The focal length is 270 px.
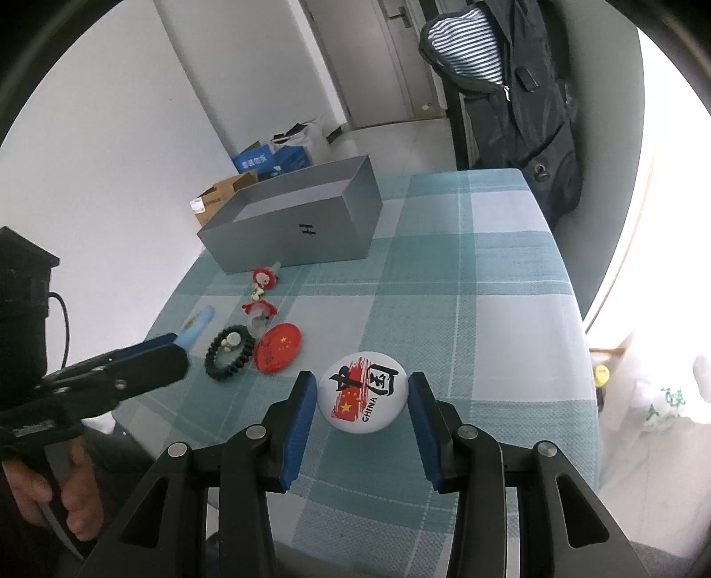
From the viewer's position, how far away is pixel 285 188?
0.30 m

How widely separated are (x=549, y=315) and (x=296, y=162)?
4.463 feet

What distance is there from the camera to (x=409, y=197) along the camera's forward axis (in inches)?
11.25

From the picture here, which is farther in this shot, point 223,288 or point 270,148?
point 270,148

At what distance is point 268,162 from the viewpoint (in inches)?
43.44

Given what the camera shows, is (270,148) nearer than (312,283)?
No

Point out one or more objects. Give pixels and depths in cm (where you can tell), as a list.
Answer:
- dark jacket [525, 98]: 23.3 cm
- black bead bracelet [229, 347]
- table [489, 284]: 17.7 cm
- red badge [279, 347]: 18.8 cm
- open grey box [302, 222]: 21.6 cm

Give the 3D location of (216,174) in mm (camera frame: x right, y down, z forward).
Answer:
(-692, -629, 1047)

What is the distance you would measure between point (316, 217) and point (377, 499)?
0.657 feet

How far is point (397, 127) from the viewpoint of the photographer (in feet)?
6.22

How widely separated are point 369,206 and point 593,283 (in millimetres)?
331

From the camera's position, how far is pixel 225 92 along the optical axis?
97.3cm

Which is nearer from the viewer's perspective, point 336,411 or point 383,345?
point 336,411

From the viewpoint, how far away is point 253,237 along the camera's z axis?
240 mm

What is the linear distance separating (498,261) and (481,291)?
0.111 feet

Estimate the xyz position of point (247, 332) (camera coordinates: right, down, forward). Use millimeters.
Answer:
(-95, 20, 210)

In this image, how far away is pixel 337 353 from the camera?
17.9 centimetres

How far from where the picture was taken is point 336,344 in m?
0.18
